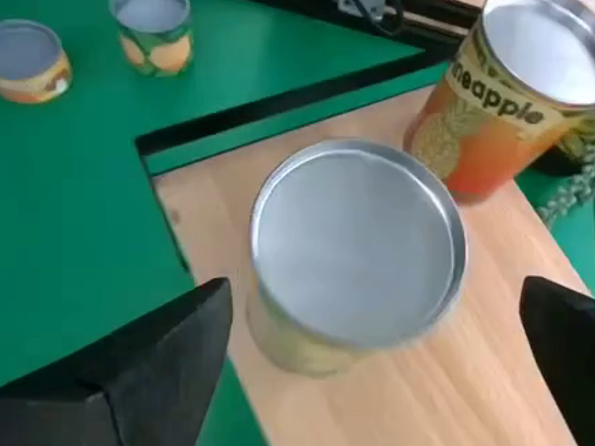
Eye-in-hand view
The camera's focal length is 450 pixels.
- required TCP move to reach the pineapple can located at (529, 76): 6.3cm to the right; 5.1cm up; 9.8cm forward
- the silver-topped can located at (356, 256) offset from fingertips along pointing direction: 3.9cm
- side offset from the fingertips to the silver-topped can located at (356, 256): 0.8cm to the left
